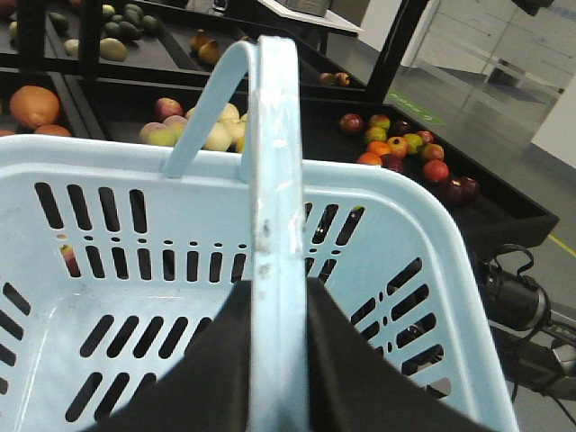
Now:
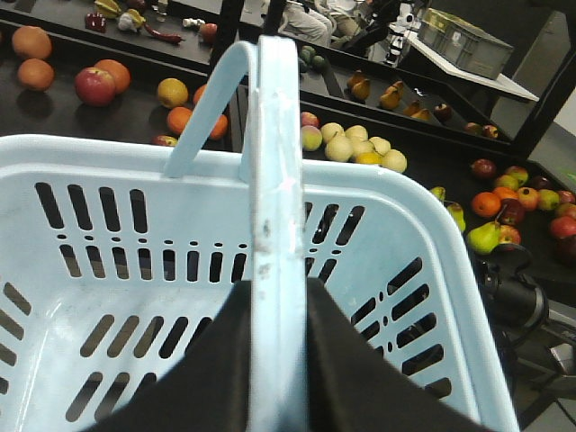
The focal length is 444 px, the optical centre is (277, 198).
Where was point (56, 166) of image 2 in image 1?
moved
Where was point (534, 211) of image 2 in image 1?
[405, 157]
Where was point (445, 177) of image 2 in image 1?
[321, 141]
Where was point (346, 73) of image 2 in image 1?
[184, 32]
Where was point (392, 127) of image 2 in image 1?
hidden
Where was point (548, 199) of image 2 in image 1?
[413, 143]
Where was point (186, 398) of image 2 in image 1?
on the gripper
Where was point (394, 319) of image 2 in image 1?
moved
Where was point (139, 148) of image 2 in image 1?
moved
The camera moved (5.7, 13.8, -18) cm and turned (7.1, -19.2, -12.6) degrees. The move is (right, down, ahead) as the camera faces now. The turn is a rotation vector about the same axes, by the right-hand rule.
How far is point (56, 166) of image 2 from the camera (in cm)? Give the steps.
Match in image 1: it moved, so can't triangulate
Depth by eye ~ 23.6 cm
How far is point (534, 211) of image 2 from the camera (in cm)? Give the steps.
Match in image 1: (405, 157)
Lens distortion: small
Without the rotation = (405, 157) rotated by (-7.1, 19.2, 12.6) degrees = (591, 262)
Disparity in x = 591 - 534 = 57 px
Pixels from centre = 591 - 277 = 314 px
Depth = (focal length * move right - pixels from centre * move ahead) / disparity = (444 * 5.7 - 314 * (-18)) / 57 = (2530.8 - (-5652)) / 57 = 8182.8 / 57 = 143.6 cm
